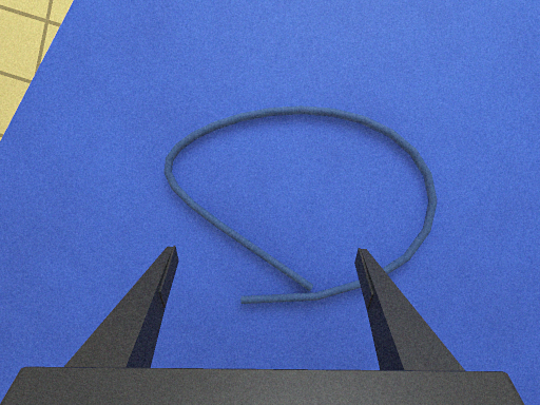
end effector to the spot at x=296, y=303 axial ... 1.4 centimeters.
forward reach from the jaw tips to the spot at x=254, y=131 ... 6.5 centimeters.
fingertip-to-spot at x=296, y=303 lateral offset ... Right: 1.7 centimeters.
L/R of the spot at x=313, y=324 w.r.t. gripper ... Right.
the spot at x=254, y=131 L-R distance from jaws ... Left: 0.7 centimeters.
